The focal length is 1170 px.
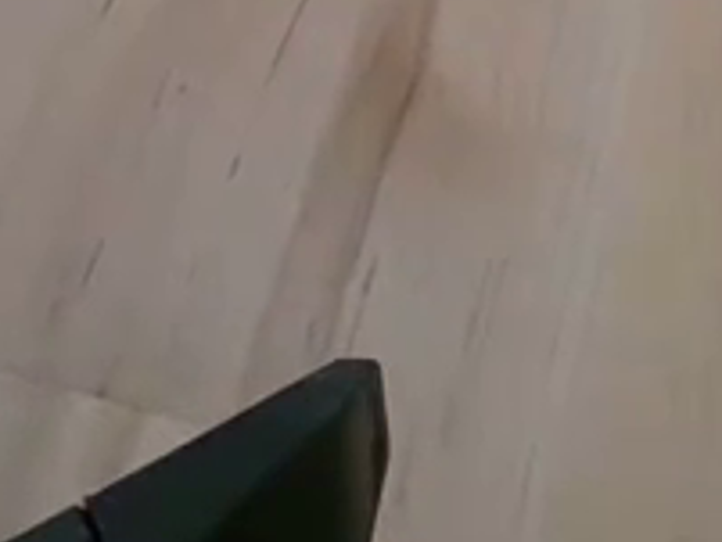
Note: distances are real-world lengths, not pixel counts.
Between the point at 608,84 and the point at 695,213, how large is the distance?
2.5 cm

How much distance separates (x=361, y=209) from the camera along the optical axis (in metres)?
0.168

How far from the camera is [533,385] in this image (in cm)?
16.4

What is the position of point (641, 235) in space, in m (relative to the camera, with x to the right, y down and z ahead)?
(0.043, -0.005, 0.175)

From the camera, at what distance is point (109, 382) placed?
0.155 metres

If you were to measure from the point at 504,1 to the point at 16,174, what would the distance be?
0.076m

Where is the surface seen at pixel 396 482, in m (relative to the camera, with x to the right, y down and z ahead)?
(0.005, 0.028, 0.156)

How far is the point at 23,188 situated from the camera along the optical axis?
6.34 inches

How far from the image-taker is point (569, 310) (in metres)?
0.169

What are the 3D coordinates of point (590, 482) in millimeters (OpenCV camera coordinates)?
(32, 30, 161)

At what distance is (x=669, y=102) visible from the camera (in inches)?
7.25

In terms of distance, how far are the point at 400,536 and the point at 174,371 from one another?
3.6 centimetres

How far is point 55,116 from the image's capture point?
165 millimetres

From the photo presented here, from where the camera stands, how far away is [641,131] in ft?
0.594

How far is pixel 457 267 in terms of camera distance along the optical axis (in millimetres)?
168

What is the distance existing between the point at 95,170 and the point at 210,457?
0.084 meters

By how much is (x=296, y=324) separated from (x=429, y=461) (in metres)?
0.025
